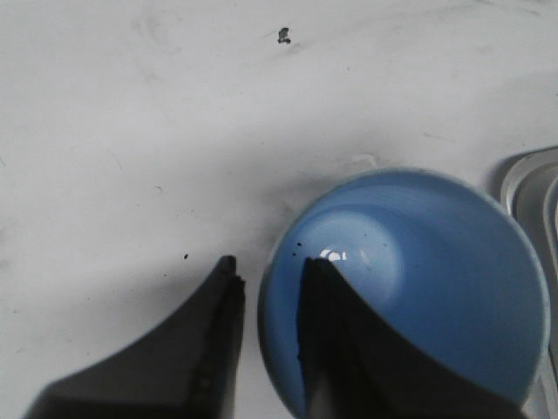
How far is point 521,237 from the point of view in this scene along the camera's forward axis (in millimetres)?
134

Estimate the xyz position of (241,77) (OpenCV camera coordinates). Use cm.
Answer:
(-1.8, -5.1, 19.5)

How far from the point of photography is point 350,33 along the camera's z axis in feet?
0.65

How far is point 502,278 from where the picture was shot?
13.2cm

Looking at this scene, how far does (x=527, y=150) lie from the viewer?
0.20 metres

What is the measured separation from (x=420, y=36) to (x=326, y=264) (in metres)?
0.13

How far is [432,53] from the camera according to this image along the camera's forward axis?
200mm

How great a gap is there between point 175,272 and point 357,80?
11.9cm

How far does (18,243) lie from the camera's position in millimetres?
185

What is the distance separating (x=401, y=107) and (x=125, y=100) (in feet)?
0.41

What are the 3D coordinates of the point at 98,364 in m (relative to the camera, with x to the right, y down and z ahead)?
(-0.028, 0.027, 0.068)

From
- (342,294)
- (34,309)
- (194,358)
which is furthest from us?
(34,309)

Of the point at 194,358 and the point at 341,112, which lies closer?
the point at 194,358

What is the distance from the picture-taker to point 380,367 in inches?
2.86

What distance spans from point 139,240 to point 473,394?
152 millimetres

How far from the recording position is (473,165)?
0.20 meters

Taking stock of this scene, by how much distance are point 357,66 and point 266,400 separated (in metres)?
0.15

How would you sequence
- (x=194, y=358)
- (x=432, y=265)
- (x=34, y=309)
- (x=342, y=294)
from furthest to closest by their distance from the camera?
(x=34, y=309), (x=432, y=265), (x=342, y=294), (x=194, y=358)

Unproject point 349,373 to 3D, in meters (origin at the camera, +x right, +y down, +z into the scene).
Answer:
(0.013, 0.034, 0.080)

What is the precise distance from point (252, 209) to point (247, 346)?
0.06 meters

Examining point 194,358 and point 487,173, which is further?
point 487,173

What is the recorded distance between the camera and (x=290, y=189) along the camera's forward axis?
19.2 centimetres

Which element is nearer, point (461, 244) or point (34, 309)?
point (461, 244)
